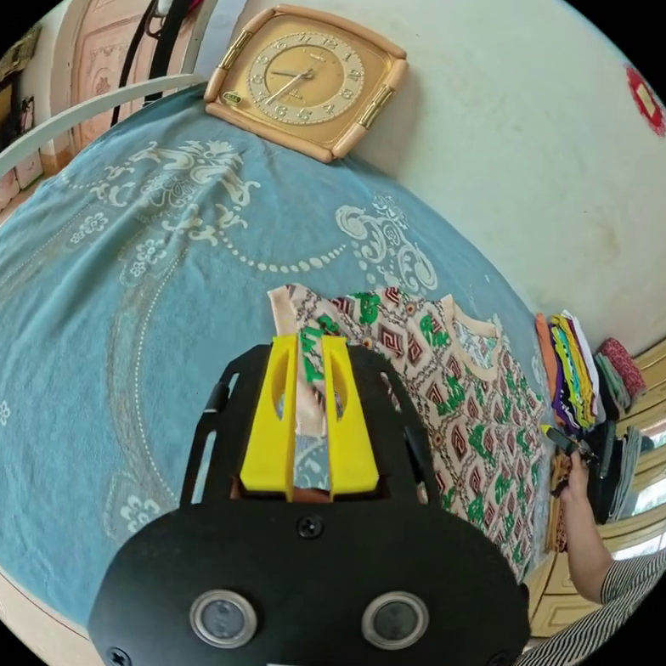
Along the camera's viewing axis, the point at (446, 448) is 12.0 in out.
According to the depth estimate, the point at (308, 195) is 15.5 in from the camera.
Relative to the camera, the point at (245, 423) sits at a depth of 2.9 in.
